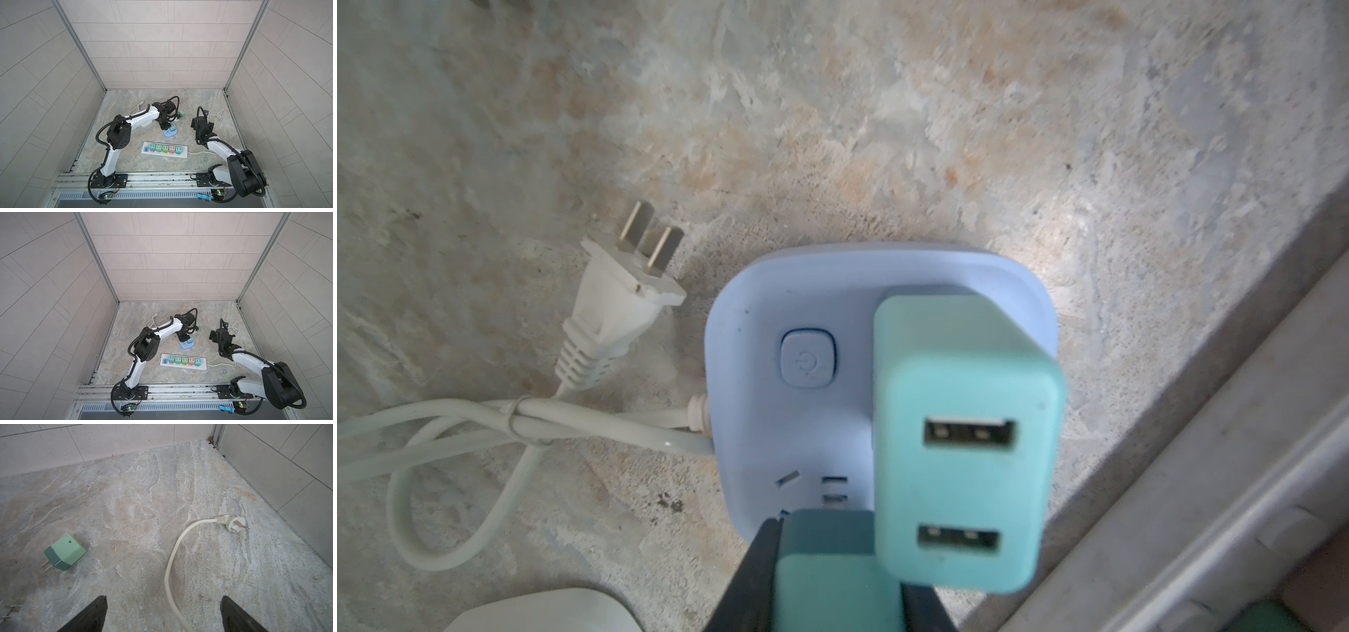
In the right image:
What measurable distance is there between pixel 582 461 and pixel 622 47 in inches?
5.51

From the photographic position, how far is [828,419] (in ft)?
0.336

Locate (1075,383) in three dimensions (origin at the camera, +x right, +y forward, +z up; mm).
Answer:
(92, 129, -16)

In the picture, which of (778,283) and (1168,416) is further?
(1168,416)

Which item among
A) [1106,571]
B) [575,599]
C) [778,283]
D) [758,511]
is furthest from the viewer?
[575,599]

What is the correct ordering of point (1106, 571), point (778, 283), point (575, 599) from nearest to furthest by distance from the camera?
point (778, 283) → point (1106, 571) → point (575, 599)

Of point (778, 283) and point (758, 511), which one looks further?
point (758, 511)

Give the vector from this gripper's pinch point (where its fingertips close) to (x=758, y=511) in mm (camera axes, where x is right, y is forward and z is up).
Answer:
(-21, 18, -1)

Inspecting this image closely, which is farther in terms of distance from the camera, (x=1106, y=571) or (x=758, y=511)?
(x=1106, y=571)

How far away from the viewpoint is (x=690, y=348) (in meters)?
0.129

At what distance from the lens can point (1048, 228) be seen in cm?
11.4

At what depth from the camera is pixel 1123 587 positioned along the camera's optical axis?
0.126 m

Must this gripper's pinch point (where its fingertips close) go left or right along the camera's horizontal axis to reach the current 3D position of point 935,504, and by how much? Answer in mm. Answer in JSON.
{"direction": "right", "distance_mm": 17}

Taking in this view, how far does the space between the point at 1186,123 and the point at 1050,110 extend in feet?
0.131

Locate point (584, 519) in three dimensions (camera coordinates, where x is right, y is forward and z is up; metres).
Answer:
(-0.106, 0.154, -0.075)

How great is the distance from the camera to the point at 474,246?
0.121m

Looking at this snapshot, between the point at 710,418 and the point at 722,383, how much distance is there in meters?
0.016

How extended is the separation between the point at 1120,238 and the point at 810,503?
0.127m

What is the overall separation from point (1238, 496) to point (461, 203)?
26.4 centimetres

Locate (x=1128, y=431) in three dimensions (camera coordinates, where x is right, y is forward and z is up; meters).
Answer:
(0.116, 0.135, -0.034)

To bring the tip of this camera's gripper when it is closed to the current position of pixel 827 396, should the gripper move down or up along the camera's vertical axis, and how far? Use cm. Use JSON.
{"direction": "up", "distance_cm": 3.5}

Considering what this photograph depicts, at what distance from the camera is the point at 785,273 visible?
0.300 ft

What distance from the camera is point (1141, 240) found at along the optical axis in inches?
4.50

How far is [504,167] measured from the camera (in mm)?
113

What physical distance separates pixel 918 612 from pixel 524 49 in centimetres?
16.8

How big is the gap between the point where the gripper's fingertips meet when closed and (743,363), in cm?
4.9

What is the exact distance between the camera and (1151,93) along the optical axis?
102mm
